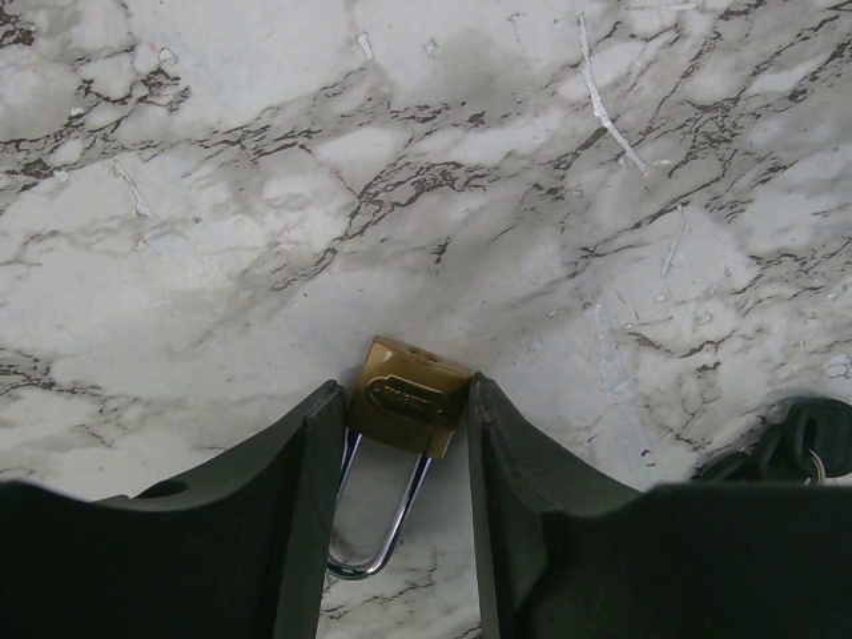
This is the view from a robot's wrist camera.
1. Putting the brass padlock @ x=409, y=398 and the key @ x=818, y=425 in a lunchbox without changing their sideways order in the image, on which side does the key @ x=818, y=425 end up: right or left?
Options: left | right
right
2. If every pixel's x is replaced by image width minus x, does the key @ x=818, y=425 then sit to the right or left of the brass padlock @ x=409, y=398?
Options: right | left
left
